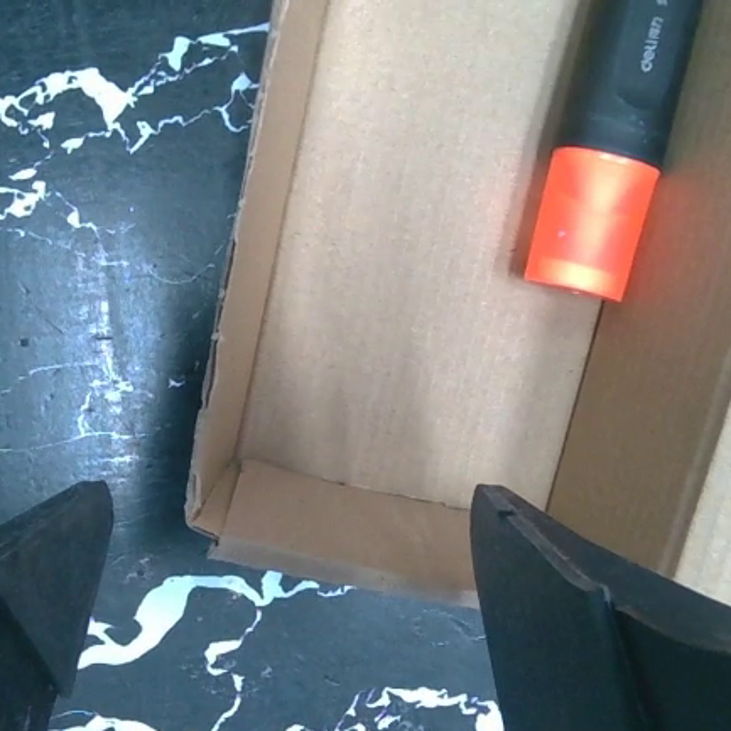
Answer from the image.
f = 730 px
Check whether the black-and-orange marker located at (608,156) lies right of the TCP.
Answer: yes
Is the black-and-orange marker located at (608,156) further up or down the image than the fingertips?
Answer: In the image, the black-and-orange marker located at (608,156) appears further up.
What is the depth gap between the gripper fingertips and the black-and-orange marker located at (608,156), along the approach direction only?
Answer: It's 0.073 meters.
